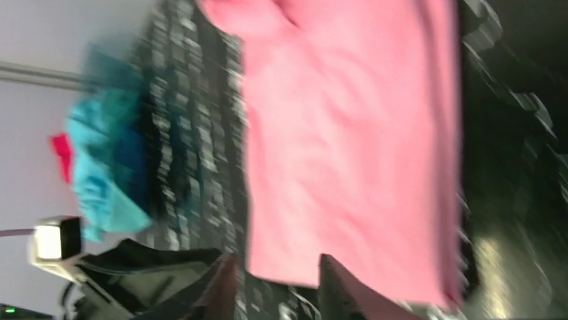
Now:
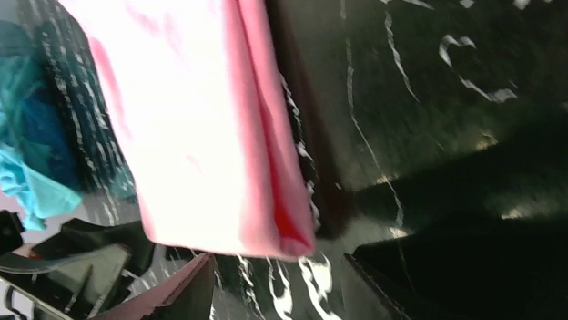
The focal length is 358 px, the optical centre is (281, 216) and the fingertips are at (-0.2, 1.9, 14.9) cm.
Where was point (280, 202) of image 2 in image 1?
[446, 269]
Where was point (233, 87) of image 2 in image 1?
[429, 186]
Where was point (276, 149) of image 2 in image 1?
[450, 234]
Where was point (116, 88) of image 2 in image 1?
[262, 148]
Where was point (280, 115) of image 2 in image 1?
[457, 212]
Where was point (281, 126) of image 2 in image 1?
[455, 219]
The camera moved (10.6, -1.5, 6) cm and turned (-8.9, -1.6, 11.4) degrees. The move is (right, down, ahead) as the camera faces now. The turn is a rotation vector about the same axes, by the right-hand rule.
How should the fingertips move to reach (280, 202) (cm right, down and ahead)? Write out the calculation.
Same point in image 1: (446, 269)
Lens distortion: small
Without the rotation = (446, 269) rotated by (8.9, 1.6, -11.4) degrees = (459, 179)
Disparity in x = 459 − 280 = 179 px
Pixels from centre = 459 − 281 = 178 px
Depth = (focal length × move right − pixels from centre × move ahead) ÷ disparity = (358 × 10.6 − 178 × 6) ÷ 179 = (3794.8 − 1068) ÷ 179 = 2726.8 ÷ 179 = 15.2 cm
Right of the camera = (x − centre x) × depth ÷ focal length = (280 − 281) × 15.2 ÷ 358 = 0.0 cm
Down from the camera = (y − centre y) × depth ÷ focal length = (202 − 216) × 15.2 ÷ 358 = -0.6 cm
Offset = (right, down, depth) − fingertips = (0.0, -0.6, 15.2) − (-0.2, 1.9, 14.9) = (0.2, -2.5, 0.3) cm
Would the fingertips close on that exact spot? no
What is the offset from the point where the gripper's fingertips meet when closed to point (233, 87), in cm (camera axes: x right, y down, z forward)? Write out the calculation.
Same point in image 1: (429, 186)
Lens distortion: small
Without the rotation = (429, 186) rotated by (8.9, 1.6, -11.4) degrees = (431, 97)
Disparity in x = 431 − 233 = 198 px
Pixels from centre = 431 − 281 = 150 px
Depth = (focal length × move right − pixels from centre × move ahead) ÷ disparity = (358 × 10.6 − 150 × 6) ÷ 198 = (3794.8 − 900) ÷ 198 = 2894.8 ÷ 198 = 14.6 cm
Right of the camera = (x − centre x) × depth ÷ focal length = (233 − 281) × 14.6 ÷ 358 = -2.0 cm
Down from the camera = (y − centre y) × depth ÷ focal length = (87 − 216) × 14.6 ÷ 358 = -5.3 cm
Offset = (right, down, depth) − fingertips = (-2.0, -5.3, 14.6) − (-0.2, 1.9, 14.9) = (-1.8, -7.2, -0.3) cm
Would the fingertips close on that exact spot? no
